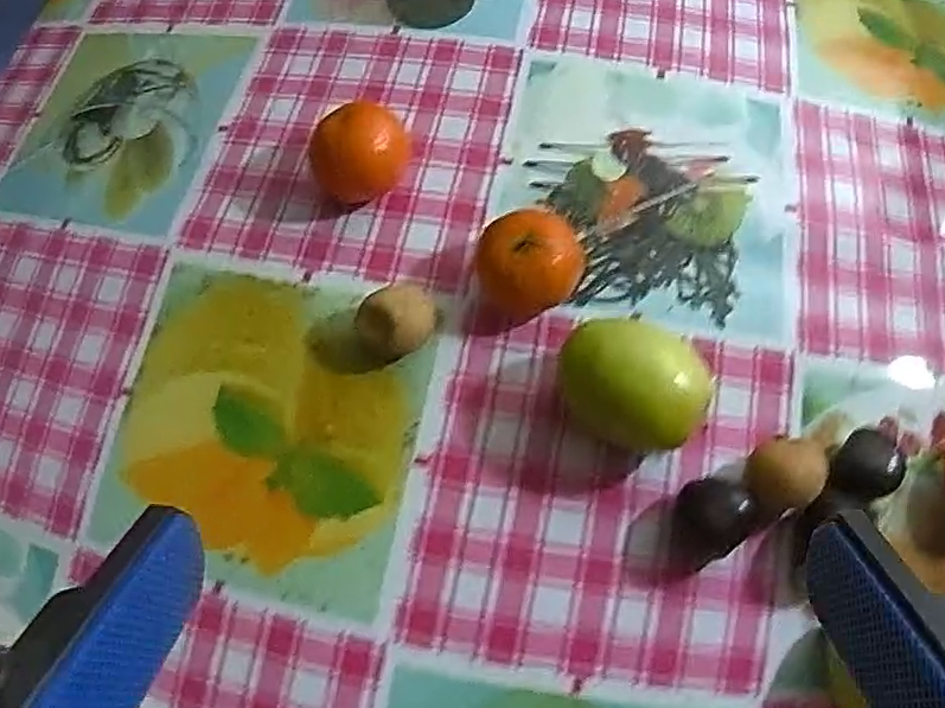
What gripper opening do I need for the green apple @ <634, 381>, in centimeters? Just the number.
4.9
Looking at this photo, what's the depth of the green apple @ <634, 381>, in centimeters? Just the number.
21.6
